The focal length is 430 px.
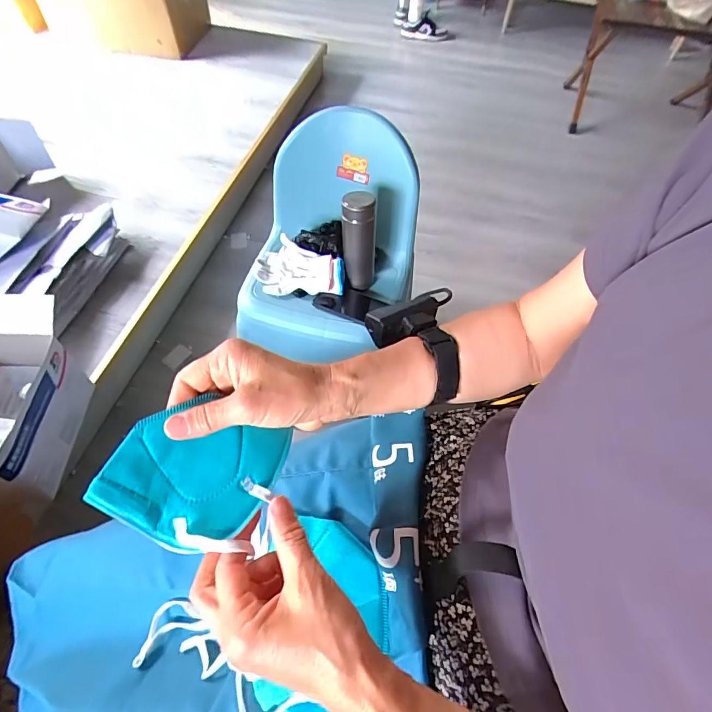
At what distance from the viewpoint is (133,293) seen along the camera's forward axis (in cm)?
105.2

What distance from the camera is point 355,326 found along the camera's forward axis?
0.814 metres

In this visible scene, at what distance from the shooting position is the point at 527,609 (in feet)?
0.968

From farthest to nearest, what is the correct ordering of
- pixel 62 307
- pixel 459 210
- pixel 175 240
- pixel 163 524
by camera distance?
1. pixel 459 210
2. pixel 175 240
3. pixel 62 307
4. pixel 163 524

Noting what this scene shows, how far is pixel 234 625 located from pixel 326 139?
825 millimetres

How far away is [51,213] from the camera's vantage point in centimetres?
108.6

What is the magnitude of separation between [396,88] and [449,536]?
1.902 metres

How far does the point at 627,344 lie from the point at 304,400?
0.675 feet

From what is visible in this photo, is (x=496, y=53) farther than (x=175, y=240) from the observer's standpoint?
Yes

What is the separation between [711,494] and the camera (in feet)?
0.574

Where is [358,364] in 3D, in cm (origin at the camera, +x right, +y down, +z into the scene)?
(0.2, 0.7, 34.3)

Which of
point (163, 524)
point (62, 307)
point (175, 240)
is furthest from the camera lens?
point (175, 240)

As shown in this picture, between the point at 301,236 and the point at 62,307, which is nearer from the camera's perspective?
the point at 301,236

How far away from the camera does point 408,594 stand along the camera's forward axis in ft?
1.118

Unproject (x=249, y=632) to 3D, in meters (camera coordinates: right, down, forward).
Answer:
(-0.063, 0.163, 0.255)

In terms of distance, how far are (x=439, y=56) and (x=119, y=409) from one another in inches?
83.97

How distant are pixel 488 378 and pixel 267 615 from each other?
25.8 centimetres

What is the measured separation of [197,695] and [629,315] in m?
0.440

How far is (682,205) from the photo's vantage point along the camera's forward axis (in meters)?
0.219

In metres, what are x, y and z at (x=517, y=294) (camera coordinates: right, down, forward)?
(0.515, -0.196, 1.384)

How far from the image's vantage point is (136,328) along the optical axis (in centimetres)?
103.1

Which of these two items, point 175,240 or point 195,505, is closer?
point 195,505

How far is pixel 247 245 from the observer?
1313 mm
